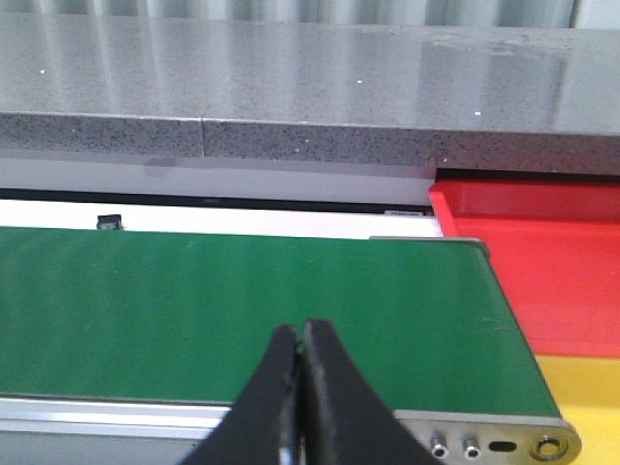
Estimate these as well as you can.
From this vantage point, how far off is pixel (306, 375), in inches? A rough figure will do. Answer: 4 inches
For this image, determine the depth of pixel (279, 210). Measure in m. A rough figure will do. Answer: 0.57 metres
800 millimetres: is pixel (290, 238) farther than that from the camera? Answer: no
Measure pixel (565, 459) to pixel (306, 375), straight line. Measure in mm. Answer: 208 millimetres
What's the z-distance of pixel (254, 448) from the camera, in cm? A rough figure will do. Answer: 7 centimetres
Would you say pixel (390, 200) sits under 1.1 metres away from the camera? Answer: yes
